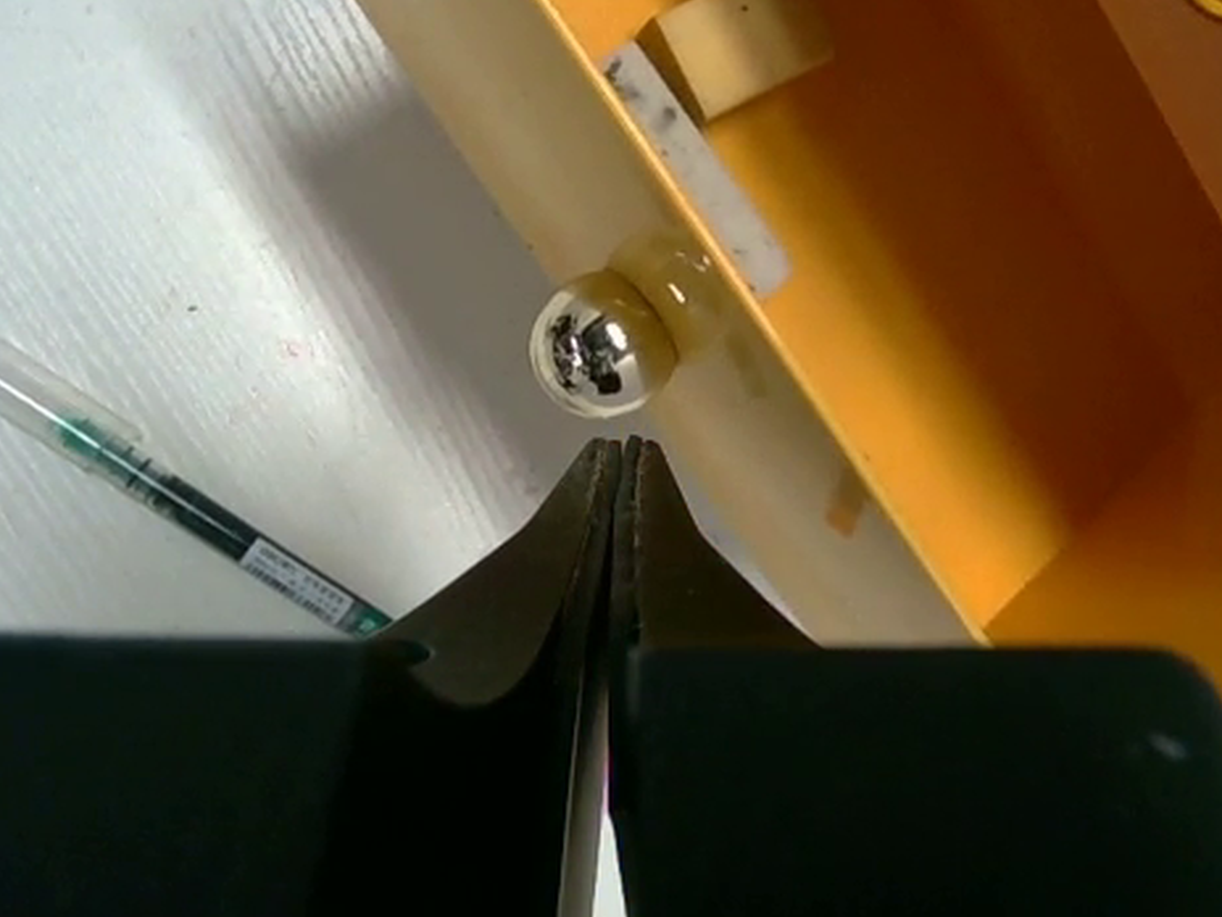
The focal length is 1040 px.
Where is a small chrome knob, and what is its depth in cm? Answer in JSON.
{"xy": [604, 354], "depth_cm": 15.5}
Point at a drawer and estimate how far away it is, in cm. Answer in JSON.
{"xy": [1020, 328], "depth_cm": 22.6}
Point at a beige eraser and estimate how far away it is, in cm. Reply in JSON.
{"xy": [751, 32], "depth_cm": 19.9}
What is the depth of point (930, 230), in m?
0.220
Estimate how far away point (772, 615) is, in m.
0.087
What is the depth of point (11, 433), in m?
0.257
